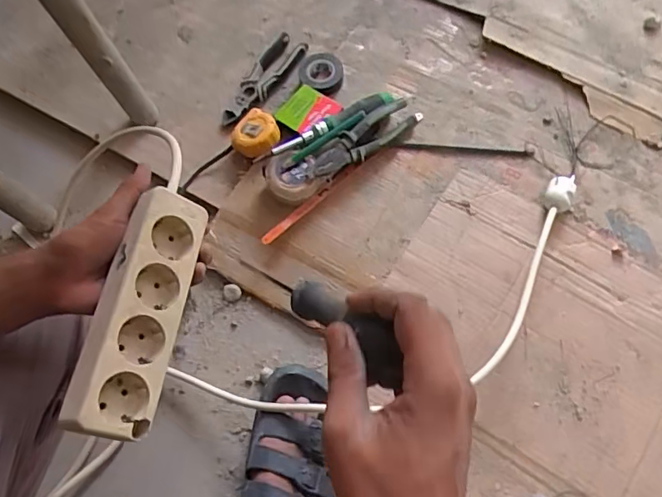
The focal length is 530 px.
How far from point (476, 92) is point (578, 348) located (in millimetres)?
399

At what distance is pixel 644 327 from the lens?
65.5 cm

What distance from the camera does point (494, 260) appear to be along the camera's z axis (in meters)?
0.692

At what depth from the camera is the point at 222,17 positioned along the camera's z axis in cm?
86.4

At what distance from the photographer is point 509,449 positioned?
2.034 ft

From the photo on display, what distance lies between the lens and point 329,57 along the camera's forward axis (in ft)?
2.661

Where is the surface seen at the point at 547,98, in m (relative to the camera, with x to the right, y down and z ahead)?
(0.318, -0.220, 0.779)

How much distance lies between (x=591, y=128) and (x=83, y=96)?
762 millimetres

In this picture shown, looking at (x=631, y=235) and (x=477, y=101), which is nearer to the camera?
(x=631, y=235)

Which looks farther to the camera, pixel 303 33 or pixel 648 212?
pixel 303 33

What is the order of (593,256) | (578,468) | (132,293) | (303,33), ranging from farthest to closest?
(303,33)
(593,256)
(578,468)
(132,293)

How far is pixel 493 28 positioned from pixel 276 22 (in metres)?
0.351

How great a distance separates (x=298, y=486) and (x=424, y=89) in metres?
0.574

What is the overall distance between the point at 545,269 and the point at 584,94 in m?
0.294

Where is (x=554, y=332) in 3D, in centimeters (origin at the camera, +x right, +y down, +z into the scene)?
(27.8, 10.4, 65.8)

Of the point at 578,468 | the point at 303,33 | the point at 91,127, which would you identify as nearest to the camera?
the point at 578,468

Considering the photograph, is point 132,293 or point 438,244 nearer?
point 132,293

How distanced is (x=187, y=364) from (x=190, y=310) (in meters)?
0.074

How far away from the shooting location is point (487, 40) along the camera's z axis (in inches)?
31.71

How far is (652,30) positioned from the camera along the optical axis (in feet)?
2.668

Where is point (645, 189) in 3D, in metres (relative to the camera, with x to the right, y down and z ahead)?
(0.432, -0.081, 0.727)

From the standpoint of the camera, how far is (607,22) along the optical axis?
82.8 cm

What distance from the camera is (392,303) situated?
27.7 centimetres
